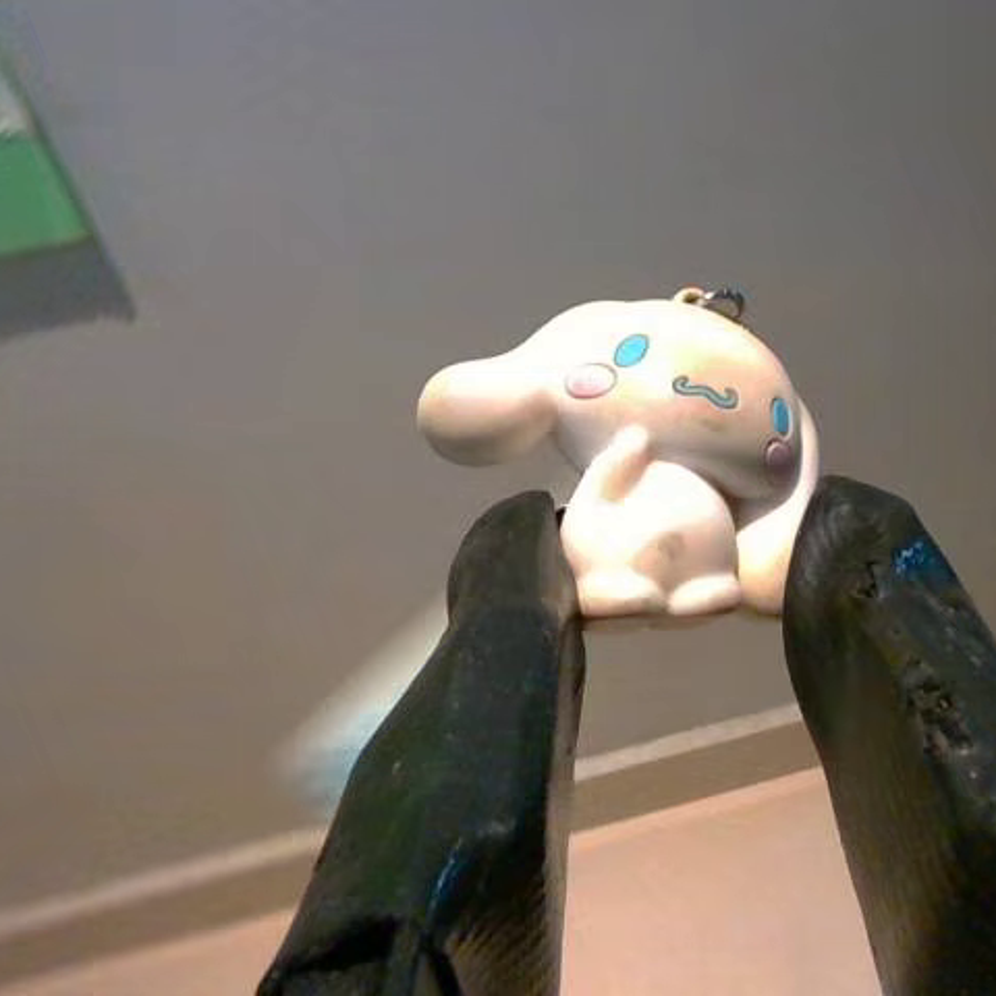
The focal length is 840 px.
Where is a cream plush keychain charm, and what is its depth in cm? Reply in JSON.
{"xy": [662, 399], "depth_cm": 9.4}
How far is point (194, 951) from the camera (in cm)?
83.7
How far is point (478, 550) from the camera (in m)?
0.086
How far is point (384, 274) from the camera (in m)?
0.457
